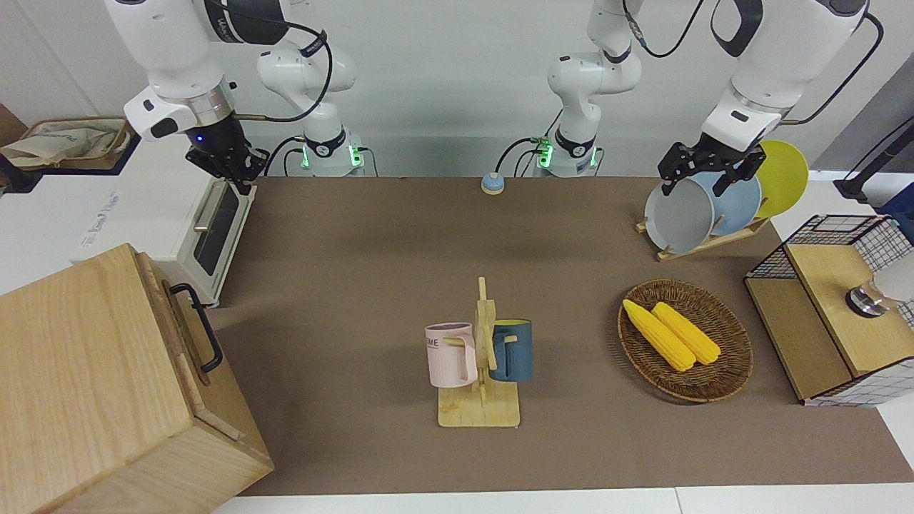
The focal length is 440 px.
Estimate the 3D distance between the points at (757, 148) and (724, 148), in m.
0.09
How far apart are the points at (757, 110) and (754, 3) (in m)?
0.13
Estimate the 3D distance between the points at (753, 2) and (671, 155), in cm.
22.3
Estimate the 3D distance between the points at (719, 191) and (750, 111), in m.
0.21
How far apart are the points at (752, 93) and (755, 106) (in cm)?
1.8
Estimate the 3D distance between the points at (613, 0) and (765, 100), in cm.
56.4
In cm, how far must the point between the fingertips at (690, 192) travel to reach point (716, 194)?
4.4
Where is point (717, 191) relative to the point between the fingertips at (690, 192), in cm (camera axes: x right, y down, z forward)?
4.4, 0.0, -0.7
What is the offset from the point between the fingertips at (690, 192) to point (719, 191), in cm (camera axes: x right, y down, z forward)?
4.4, 0.1, -1.3
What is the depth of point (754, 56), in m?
0.56
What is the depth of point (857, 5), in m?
0.48
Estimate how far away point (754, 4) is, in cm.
54.6
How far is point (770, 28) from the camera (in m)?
0.53
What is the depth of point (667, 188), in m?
0.76
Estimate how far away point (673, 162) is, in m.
0.70
